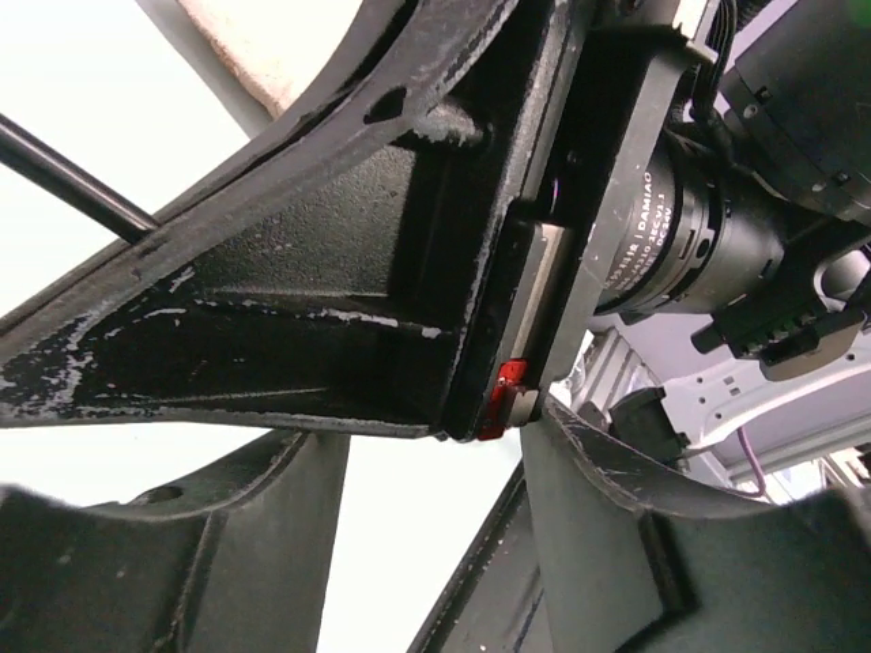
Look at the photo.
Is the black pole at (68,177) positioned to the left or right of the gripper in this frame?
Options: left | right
left
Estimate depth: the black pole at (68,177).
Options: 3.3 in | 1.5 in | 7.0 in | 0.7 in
3.3 in
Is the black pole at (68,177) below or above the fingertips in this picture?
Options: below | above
above
